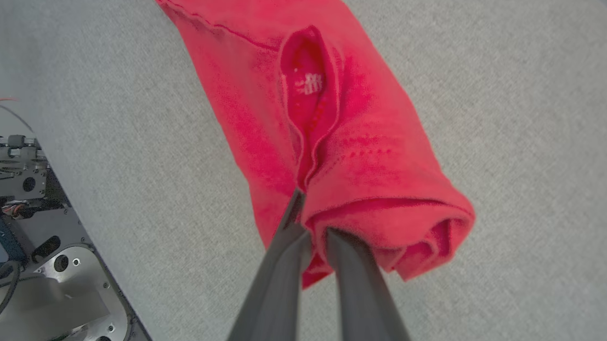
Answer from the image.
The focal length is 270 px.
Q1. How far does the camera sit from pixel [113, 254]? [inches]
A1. 8.8 in

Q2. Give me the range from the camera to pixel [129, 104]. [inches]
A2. 8.9 in

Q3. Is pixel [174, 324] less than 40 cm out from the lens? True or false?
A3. true

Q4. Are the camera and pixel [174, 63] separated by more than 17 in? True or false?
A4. false

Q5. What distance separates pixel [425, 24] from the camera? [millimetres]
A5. 210 mm

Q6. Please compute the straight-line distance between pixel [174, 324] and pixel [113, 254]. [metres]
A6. 0.078 m

